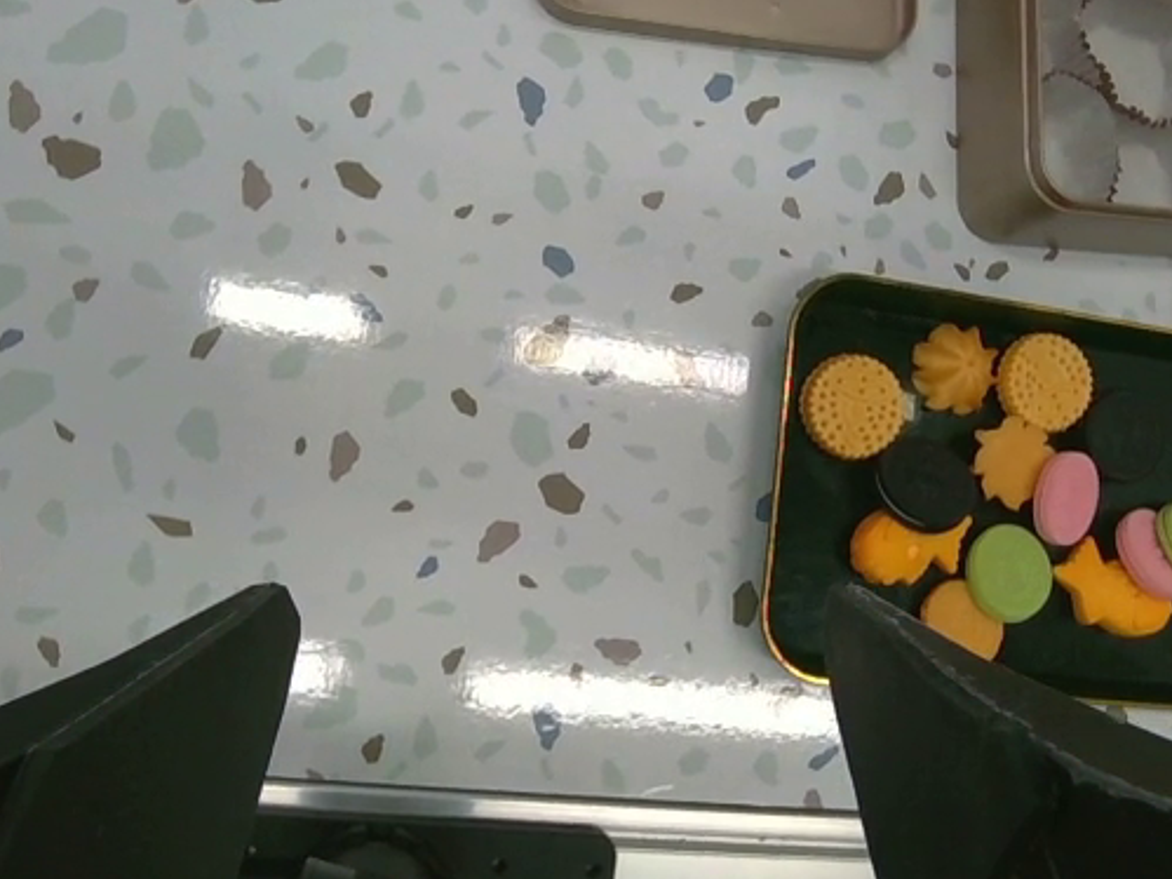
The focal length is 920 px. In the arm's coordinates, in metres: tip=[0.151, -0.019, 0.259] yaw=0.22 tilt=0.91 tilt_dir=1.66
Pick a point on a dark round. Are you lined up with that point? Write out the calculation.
Dark round: pixel (928, 487)
Spot straight below the gripper: (479, 539)
Error right in the picture ≈ 0.196 m
Error up in the picture ≈ 0.024 m
Picture right, in the arm's axes = (cos(yaw), sin(yaw)) = (cos(0.22), sin(0.22)) = (0.976, 0.218)
Picture up, in the arm's axes = (-sin(yaw), cos(yaw)) = (-0.218, 0.976)
Move = error right · picture right + error up · picture up = 0.196 · (0.976, 0.218) + 0.024 · (-0.218, 0.976) = (0.186, 0.066) m
Target = tip + move = (0.151, -0.019) + (0.186, 0.066) = (0.337, 0.047) m
Distance to move = √(0.186² + 0.066²) = 0.197 m
Lined up (within 0.02 m)? 0.197 ≥ 0.02, so no
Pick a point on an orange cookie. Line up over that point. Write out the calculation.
Orange cookie: pixel (1011, 452)
Spot straight below the gripper: (479, 539)
Error right in the picture ≈ 0.244 m
Error up in the picture ≈ 0.041 m
Picture right, in the arm's axes = (cos(yaw), sin(yaw)) = (cos(0.22), sin(0.22)) = (0.976, 0.218)
Picture up, in the arm's axes = (-sin(yaw), cos(yaw)) = (-0.218, 0.976)
Move = error right · picture right + error up · picture up = 0.244 · (0.976, 0.218) + 0.041 · (-0.218, 0.976) = (0.229, 0.093) m
Target = tip + move = (0.151, -0.019) + (0.229, 0.093) = (0.380, 0.074) m
Distance to move = √(0.229² + 0.093²) = 0.247 m
Already lined up (within 0.02 m)? 0.247 ≥ 0.02, so no
